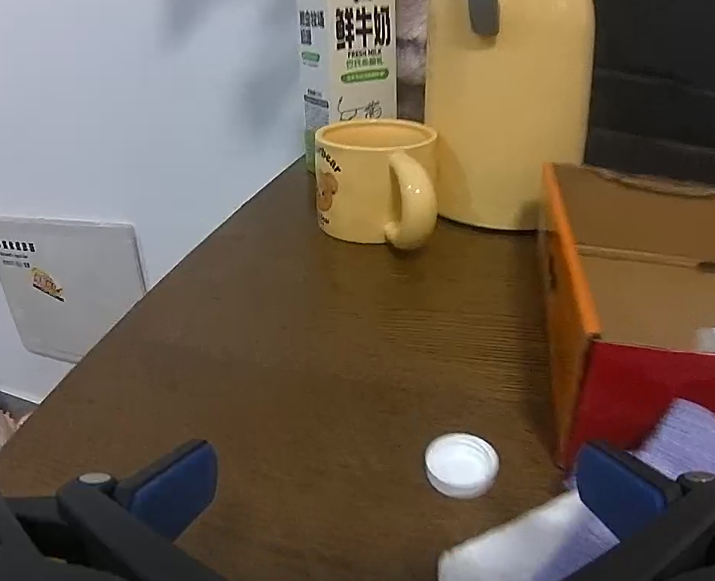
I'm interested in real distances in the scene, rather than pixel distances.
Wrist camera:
(1) Distance from point 519,85 to point 7,263?
Solution: 1.064 metres.
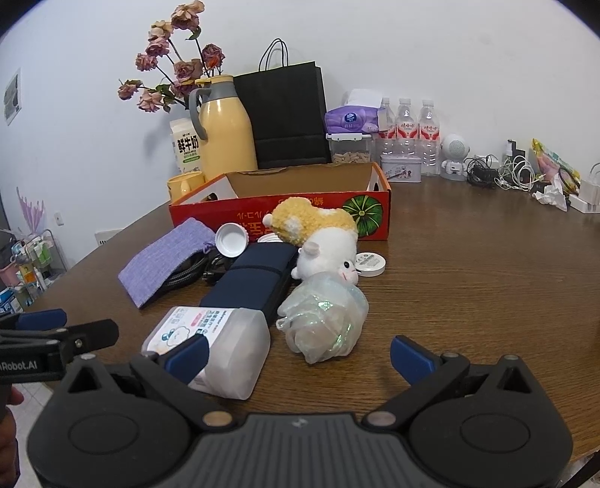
(2) Distance from point 269,191 to point 518,243?
Solution: 0.494 metres.
